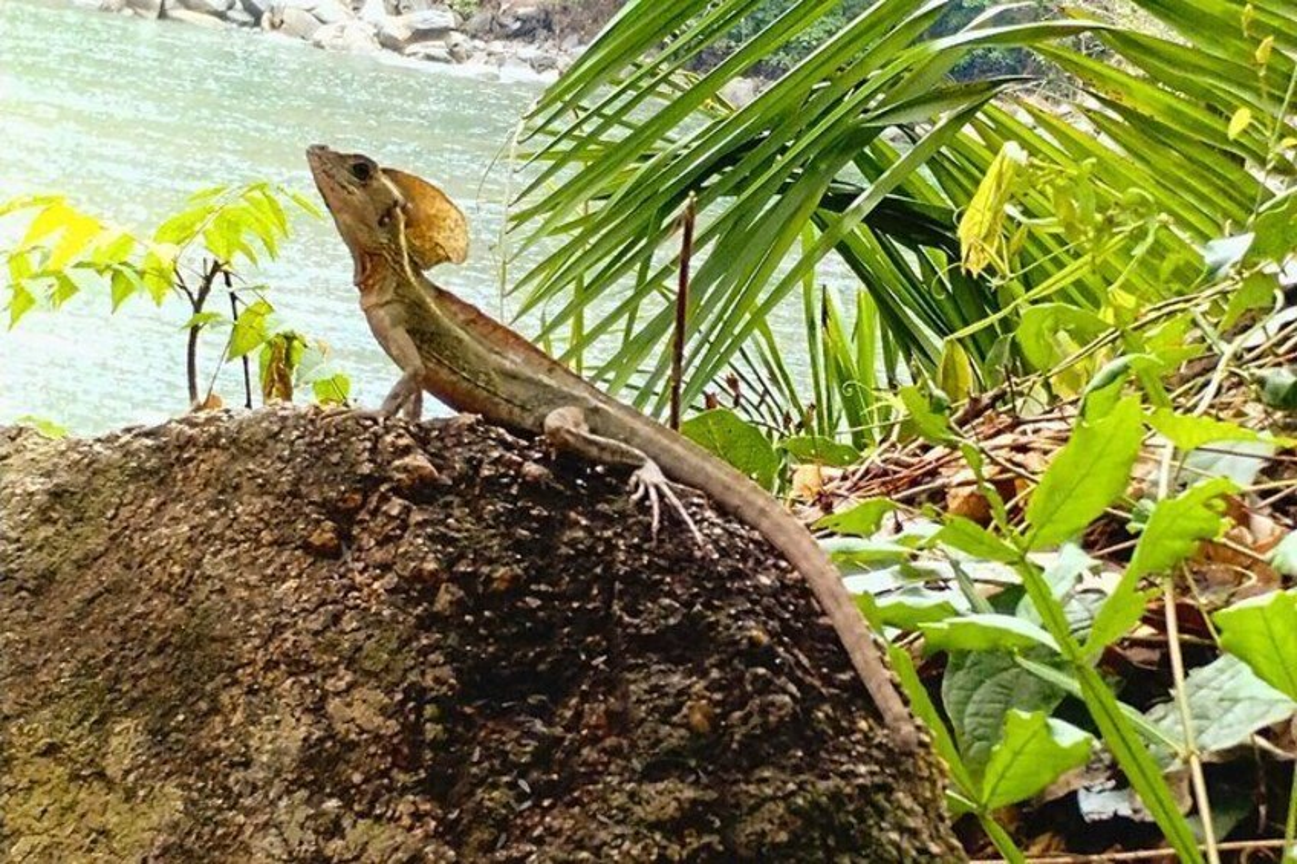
Prompt: What's the camera's distance to the twig seen at x=681, y=309?
A) 85.4 inches
B) 184.7 inches
C) 39.5 inches
D) 399.0 inches
Response: C) 39.5 inches

